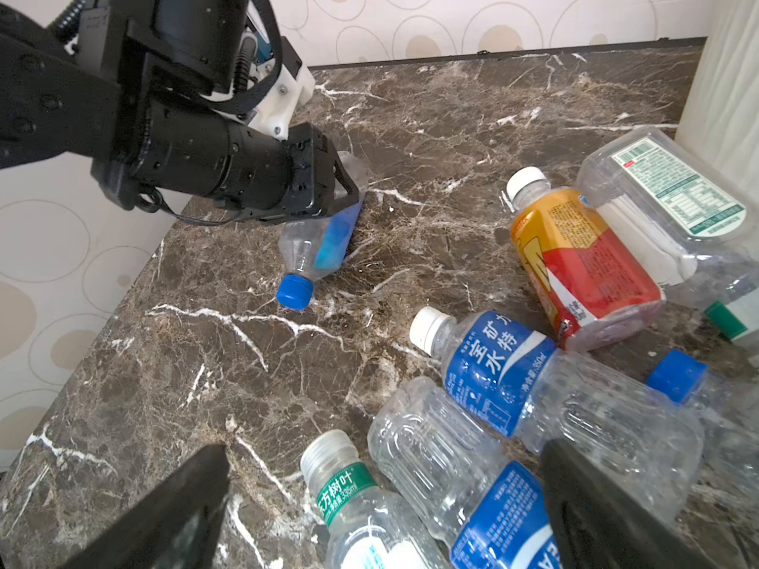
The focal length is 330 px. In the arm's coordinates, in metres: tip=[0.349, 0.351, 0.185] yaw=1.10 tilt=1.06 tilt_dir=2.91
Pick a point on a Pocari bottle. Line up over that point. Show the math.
Pocari bottle: at (472, 493)
Going straight down, the gripper lands at: (458, 469)
Error right in the image ≈ 0.006 m
Error up in the image ≈ -0.009 m
Image right, in the arm's axes = (cos(yaw), sin(yaw)) = (cos(1.10), sin(1.10)) = (0.454, 0.891)
Image up, in the arm's axes = (-sin(yaw), cos(yaw)) = (-0.891, 0.454)
Move = error right · image right + error up · image up = 0.006 · (0.454, 0.891) + (-0.009) · (-0.891, 0.454) = (0.011, 0.001) m
New position = tip + move = (0.349, 0.351) + (0.011, 0.001) = (0.360, 0.352) m
Distance to move = √(0.011² + 0.001²) = 0.011 m
Lined up already (within 0.02 m)? 0.011 < 0.02, so yes
